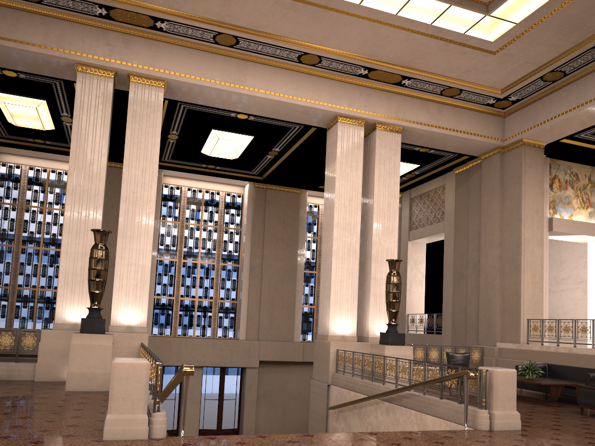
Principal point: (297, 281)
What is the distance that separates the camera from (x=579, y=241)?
15.5 meters

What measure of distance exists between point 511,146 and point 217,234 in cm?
1008

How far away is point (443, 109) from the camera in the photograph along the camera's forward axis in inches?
516

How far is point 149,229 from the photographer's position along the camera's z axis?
10655 millimetres

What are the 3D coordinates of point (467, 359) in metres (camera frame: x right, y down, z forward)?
(3.95, 1.81, 11.89)

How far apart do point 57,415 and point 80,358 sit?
232 centimetres

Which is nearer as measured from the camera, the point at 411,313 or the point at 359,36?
the point at 359,36

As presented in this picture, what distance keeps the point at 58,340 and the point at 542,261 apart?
1150 centimetres

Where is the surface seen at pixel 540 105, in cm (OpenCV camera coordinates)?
(597, -432, 1259)

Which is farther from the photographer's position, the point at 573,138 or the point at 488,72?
the point at 573,138

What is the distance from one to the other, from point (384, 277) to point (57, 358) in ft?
24.2

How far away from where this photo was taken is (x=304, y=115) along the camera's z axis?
12.4 metres

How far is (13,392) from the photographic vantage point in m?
8.08

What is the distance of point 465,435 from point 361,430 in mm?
3714

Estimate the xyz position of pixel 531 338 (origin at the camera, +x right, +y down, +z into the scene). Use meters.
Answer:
(5.88, 1.44, 12.87)

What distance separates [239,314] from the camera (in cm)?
1833

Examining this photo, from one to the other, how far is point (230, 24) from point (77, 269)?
229 inches

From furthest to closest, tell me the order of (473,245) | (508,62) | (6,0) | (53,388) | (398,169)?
(473,245) → (398,169) → (508,62) → (6,0) → (53,388)

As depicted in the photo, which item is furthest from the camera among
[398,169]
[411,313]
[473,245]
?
[411,313]

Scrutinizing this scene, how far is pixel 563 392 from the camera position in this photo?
9969 mm

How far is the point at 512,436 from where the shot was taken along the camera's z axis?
21.1 ft

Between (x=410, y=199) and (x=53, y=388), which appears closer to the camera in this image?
(x=53, y=388)

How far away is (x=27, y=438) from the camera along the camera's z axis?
16.8ft
